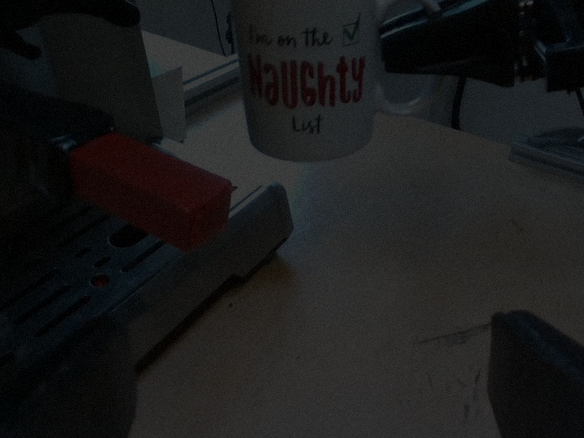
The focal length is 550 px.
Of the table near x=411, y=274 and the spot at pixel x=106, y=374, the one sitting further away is the table near x=411, y=274.
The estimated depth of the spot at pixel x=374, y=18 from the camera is 29.4 cm.
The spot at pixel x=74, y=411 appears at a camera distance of 9.6 cm.
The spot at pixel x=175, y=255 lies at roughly 34.2 cm from the camera.
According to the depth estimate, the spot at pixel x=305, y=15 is 27.5 cm from the camera.
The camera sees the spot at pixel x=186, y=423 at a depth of 31.4 cm.
